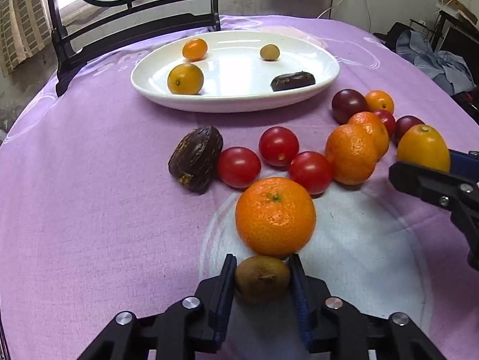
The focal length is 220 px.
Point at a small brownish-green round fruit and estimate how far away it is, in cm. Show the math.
Pixel: (262, 278)
Edges: (236, 282), (289, 273)
Size in pixels = sqrt((289 - 236)^2 + (282 - 273)^2) = 54 px
Real size ≈ 2.6 cm
Distance = focal length * real size / size in pixels = 220 * 2.6 / 54 = 10.6 cm
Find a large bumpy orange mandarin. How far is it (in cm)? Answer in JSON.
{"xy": [275, 216], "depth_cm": 10.7}
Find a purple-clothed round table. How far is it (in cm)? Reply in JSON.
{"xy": [84, 203], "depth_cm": 14.0}
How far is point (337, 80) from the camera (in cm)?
25.8
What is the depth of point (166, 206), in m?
0.146
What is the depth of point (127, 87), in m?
0.231
